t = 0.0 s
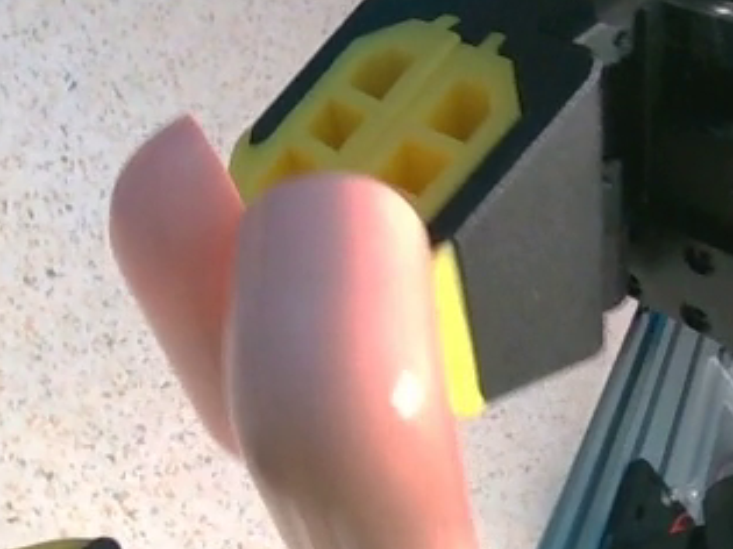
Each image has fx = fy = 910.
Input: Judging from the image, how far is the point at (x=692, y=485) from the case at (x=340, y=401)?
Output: It comes to 652 mm.
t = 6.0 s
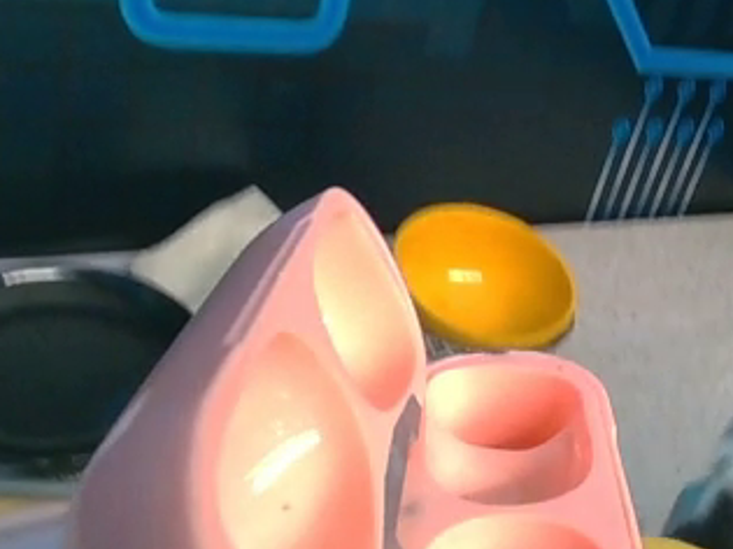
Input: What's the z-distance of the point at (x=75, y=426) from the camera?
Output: 463 mm or so.
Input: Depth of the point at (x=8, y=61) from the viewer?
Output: Its depth is about 509 mm.
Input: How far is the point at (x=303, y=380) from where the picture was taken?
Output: The camera is 73 mm from the point at (x=303, y=380).
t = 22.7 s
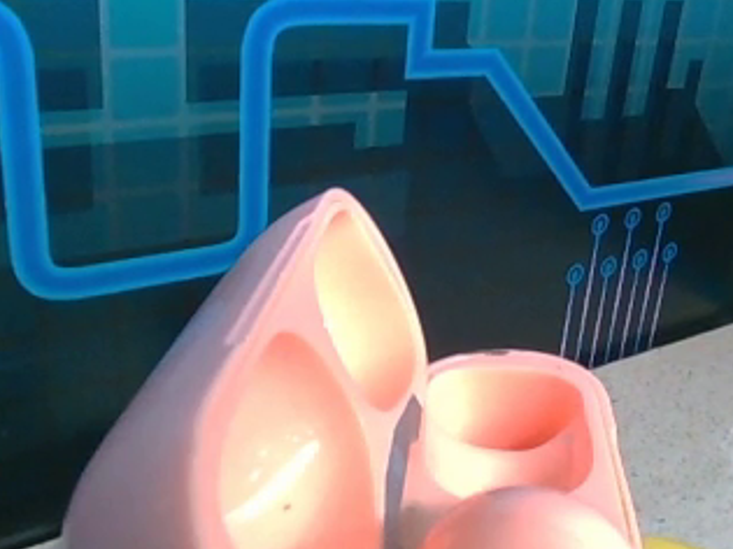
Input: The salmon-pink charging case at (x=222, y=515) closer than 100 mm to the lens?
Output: yes
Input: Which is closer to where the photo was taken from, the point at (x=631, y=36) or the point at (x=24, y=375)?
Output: That's the point at (x=24, y=375).
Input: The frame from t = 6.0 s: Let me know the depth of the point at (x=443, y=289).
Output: It's roughly 559 mm from the lens.
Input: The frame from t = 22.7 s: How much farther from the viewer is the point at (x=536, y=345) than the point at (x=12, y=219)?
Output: Something like 242 mm.
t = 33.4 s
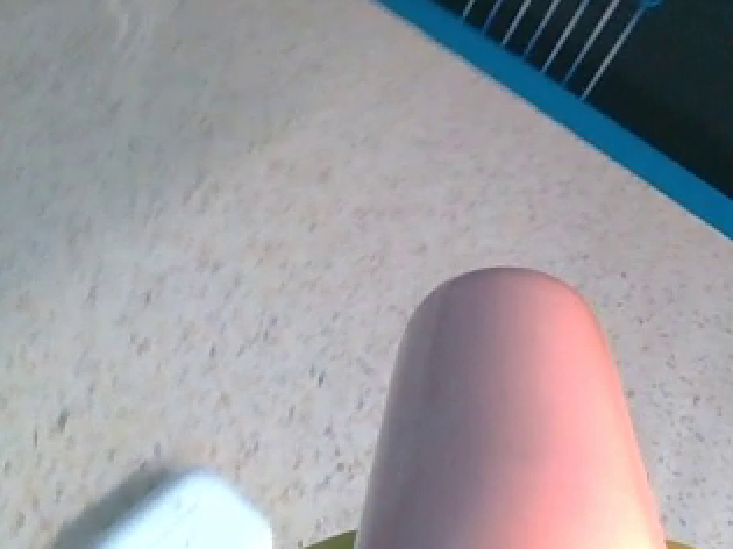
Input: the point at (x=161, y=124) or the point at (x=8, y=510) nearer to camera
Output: The point at (x=8, y=510), I think.
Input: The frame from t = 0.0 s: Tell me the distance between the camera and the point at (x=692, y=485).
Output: Roughly 667 mm from the viewpoint.
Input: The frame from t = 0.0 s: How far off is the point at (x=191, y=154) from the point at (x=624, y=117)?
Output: About 78 mm apart.
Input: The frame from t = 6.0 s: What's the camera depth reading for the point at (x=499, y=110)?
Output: It's about 656 mm away.
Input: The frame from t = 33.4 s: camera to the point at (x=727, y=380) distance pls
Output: Somewhere near 493 mm.
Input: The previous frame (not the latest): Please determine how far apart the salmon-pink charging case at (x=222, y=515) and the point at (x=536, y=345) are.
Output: The distance is about 656 mm.
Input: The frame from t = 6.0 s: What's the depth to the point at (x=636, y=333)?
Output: About 638 mm.
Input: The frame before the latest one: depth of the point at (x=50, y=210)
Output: 460 mm.
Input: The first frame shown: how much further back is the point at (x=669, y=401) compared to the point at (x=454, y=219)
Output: It's 571 mm deeper.
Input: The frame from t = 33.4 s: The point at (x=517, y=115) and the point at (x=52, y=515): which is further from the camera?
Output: The point at (x=517, y=115) is more distant.
